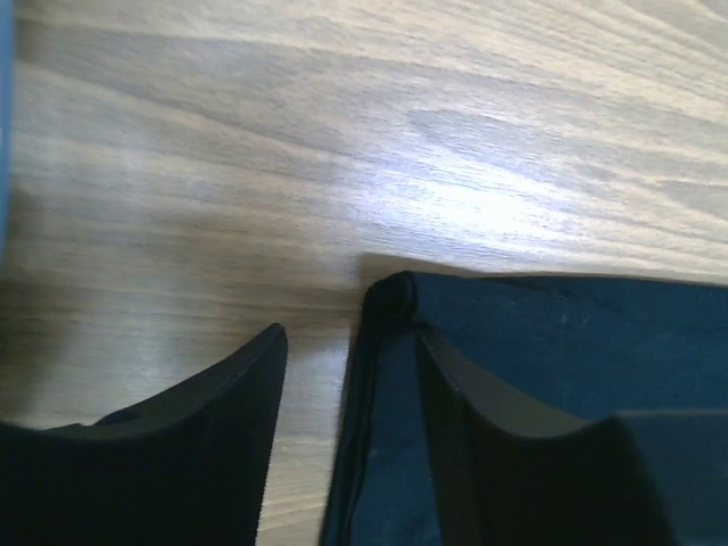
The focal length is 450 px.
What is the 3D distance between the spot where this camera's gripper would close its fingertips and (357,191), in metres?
0.05

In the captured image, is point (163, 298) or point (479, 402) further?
point (163, 298)

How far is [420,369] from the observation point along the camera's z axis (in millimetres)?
134

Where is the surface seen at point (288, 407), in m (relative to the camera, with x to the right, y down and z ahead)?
(-0.029, 0.047, 0.164)

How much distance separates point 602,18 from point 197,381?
0.584 feet

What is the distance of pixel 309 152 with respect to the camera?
142 mm

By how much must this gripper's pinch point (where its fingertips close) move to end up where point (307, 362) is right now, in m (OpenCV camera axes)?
(-0.016, 0.014, 0.012)

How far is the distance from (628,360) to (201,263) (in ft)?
0.61

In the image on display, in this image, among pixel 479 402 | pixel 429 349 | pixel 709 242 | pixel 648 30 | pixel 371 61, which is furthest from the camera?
pixel 709 242

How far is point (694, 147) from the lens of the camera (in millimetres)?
183

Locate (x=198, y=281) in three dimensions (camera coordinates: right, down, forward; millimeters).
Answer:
(-55, 1, 143)

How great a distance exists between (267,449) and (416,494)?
3.81 inches

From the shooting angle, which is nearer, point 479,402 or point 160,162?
point 479,402

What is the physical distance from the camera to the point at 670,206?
0.616 ft

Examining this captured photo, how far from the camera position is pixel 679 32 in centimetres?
16.7

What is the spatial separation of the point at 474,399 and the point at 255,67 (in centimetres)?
11.2

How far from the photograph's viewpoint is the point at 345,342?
0.536 ft

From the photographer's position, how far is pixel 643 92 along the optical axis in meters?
0.17

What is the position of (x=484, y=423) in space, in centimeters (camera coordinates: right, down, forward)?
(1.8, 2.2, 6.8)

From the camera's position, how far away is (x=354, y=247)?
0.15 meters

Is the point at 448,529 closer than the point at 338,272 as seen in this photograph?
Yes

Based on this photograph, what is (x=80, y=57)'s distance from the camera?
11.9 cm

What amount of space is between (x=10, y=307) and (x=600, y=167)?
0.684 feet

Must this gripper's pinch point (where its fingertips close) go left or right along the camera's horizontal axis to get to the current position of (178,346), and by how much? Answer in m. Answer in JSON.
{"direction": "left", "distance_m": 0.057}

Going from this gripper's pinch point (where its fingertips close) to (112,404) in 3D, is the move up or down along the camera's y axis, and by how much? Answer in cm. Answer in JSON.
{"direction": "down", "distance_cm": 2.5}

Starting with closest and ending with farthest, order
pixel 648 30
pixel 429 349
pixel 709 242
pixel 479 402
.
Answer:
pixel 479 402 → pixel 429 349 → pixel 648 30 → pixel 709 242

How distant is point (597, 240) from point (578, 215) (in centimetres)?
1.5
